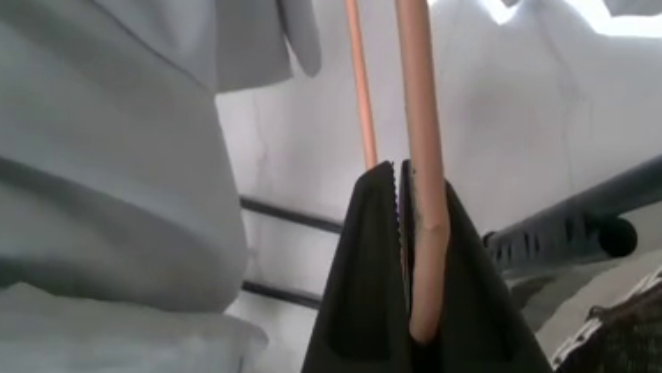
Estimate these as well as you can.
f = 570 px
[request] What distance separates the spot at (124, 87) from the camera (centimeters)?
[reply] 27 cm
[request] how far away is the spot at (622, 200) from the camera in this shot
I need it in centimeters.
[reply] 29 cm
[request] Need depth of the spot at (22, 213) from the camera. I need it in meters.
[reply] 0.23 m
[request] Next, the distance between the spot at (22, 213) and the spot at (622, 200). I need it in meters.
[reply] 0.28 m
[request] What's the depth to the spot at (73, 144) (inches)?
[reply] 9 in
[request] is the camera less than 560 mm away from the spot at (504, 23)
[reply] nope
